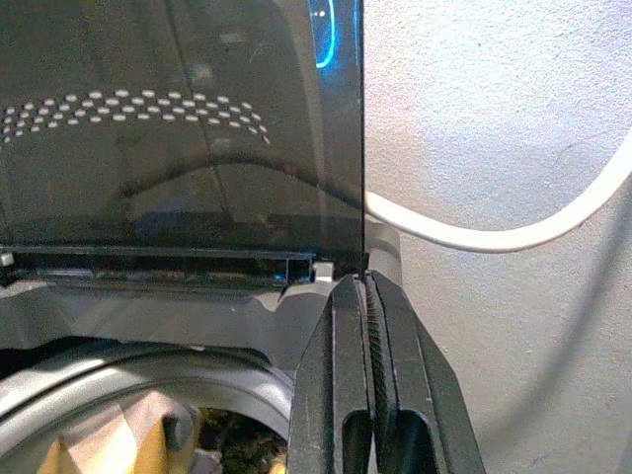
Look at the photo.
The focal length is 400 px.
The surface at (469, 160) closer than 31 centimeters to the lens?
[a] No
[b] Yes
[a]
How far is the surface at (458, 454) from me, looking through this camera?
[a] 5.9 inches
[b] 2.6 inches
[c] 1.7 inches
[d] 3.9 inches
[b]
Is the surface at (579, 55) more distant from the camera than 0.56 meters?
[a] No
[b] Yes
[a]
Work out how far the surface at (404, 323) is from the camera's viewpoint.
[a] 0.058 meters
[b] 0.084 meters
[b]
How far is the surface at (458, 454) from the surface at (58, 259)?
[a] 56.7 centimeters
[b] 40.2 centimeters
[b]
